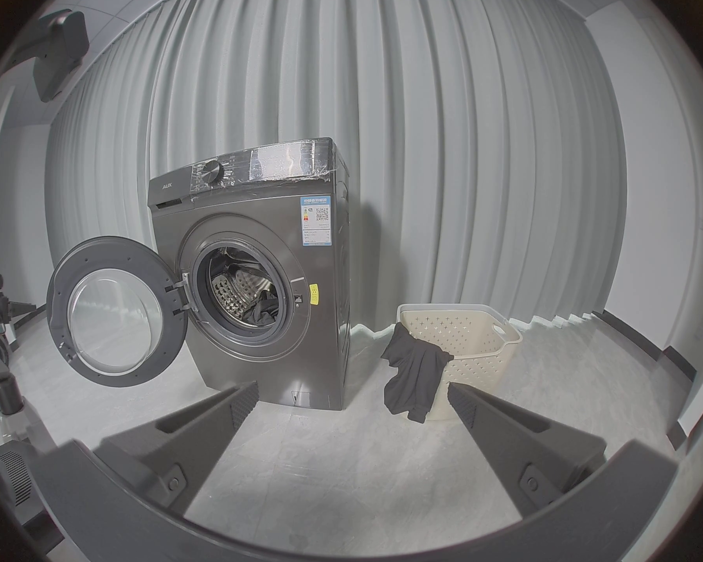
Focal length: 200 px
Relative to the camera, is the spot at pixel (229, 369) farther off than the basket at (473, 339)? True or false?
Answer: False.
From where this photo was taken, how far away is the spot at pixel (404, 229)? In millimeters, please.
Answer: Around 1024 millimeters.
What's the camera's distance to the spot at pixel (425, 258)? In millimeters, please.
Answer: I'd say 1001 millimeters.
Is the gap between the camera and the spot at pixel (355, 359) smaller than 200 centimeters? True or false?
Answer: True.
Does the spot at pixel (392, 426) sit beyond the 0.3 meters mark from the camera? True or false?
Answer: True.
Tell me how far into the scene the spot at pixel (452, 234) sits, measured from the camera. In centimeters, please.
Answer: Maybe 97.1 centimeters.
